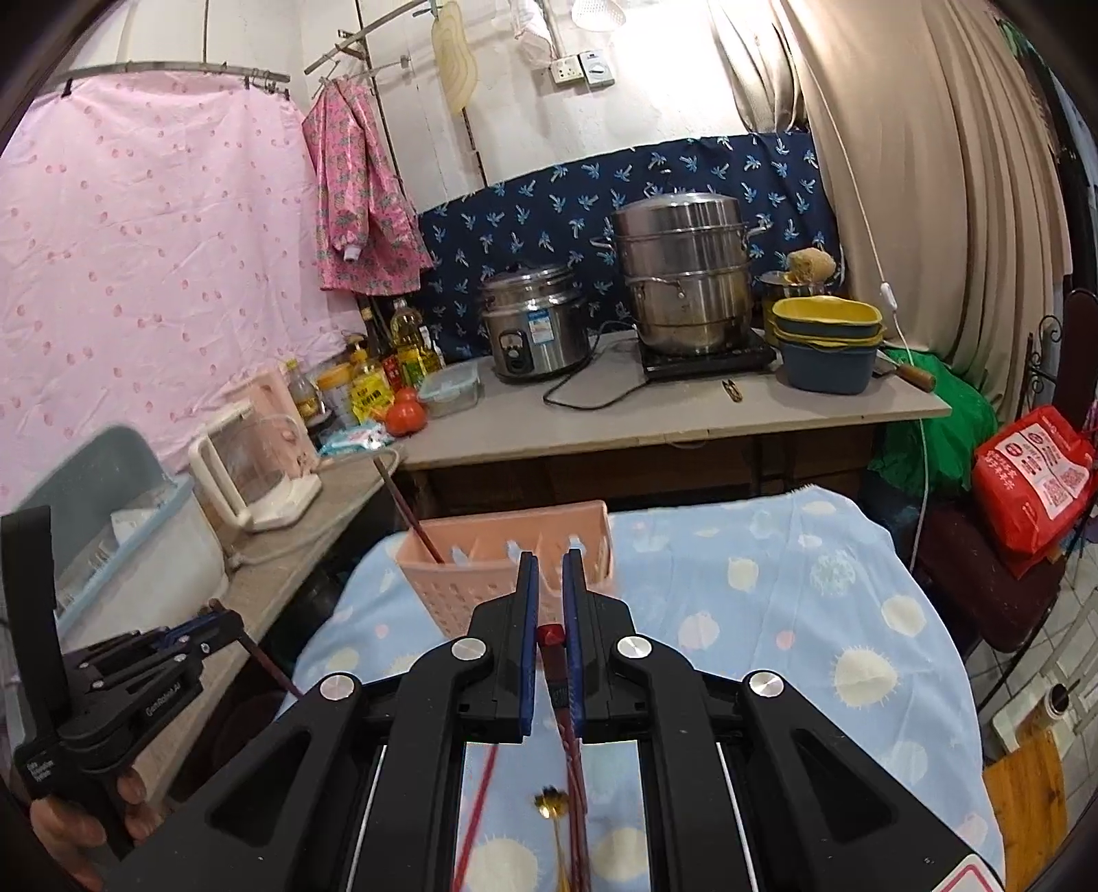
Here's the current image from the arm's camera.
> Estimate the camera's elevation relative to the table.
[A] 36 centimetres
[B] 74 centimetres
A
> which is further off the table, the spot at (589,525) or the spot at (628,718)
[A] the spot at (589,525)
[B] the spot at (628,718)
B
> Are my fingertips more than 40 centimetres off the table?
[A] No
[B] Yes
A
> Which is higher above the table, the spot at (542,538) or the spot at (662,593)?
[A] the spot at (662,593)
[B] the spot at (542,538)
B
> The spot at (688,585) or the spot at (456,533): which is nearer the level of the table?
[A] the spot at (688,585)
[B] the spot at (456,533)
A
